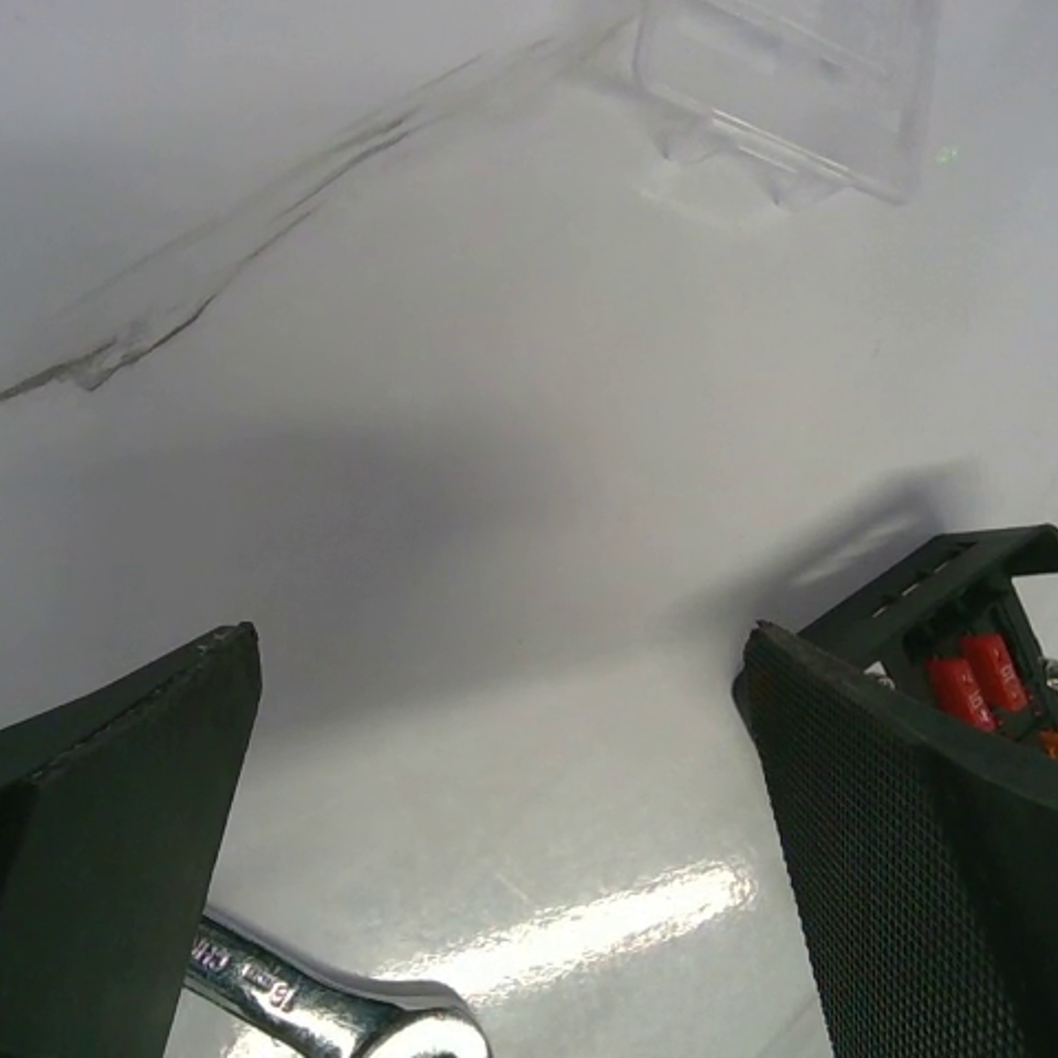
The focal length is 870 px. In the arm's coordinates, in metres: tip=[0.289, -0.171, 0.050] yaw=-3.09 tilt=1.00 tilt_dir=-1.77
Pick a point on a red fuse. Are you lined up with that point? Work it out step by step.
Red fuse: at (988, 651)
Where the gripper would land if lowered vertically: (401, 628)
Offset right in the picture ≈ 0.135 m
Offset up in the picture ≈ -0.006 m
Picture right, in the arm's axes = (cos(yaw), sin(yaw)) = (cos(-3.09), sin(-3.09)) = (-0.999, -0.052)
Picture up, in the arm's axes = (-sin(yaw), cos(yaw)) = (0.052, -0.999)
Move = offset right × picture right + offset up × picture up = 0.135 × (-0.999, -0.052) + (-0.006) × (0.052, -0.999) = (-0.135, -0.001) m
Target = tip + move = (0.289, -0.171) + (-0.135, -0.001) = (0.154, -0.172) m
Length of the move = √((-0.135)² + (-0.001)²) = 0.135 m
Lined up (within 0.02 m)? 0.135 ≥ 0.02, so no
